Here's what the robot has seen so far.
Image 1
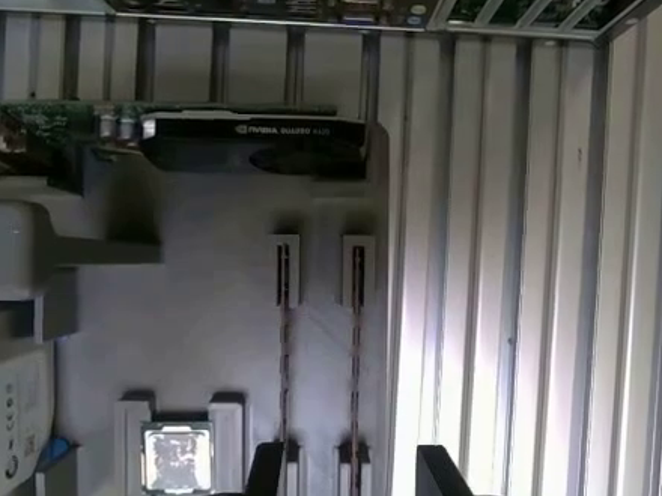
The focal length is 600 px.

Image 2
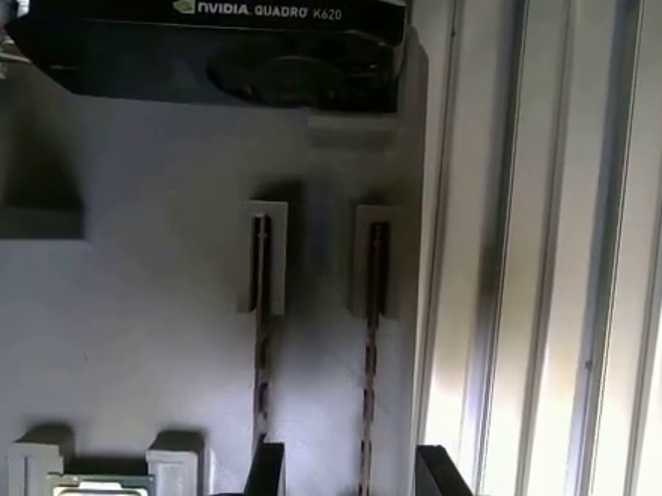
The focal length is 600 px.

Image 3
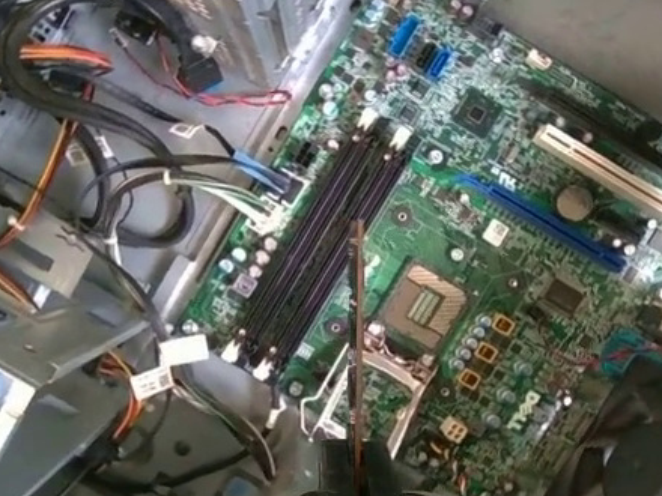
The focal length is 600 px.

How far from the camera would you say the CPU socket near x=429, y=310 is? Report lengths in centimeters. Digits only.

34.5

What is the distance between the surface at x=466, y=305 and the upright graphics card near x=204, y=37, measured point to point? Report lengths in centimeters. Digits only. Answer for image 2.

12.6

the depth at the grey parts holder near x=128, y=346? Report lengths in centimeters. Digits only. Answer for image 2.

20.3

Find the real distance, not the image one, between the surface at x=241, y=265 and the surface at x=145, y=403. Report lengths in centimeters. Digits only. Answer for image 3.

9.4

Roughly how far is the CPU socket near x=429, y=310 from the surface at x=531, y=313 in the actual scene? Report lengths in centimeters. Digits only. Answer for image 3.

5.8

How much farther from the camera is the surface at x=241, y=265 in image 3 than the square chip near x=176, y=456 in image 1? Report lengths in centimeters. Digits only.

5.0

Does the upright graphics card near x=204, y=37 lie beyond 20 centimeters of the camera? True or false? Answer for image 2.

False

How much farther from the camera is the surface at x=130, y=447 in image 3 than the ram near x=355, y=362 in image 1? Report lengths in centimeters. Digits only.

5.2

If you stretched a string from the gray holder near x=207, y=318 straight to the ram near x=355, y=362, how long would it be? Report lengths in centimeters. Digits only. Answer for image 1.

7.9

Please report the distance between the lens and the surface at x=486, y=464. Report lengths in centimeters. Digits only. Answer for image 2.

21.2

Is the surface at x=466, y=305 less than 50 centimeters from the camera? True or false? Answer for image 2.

True

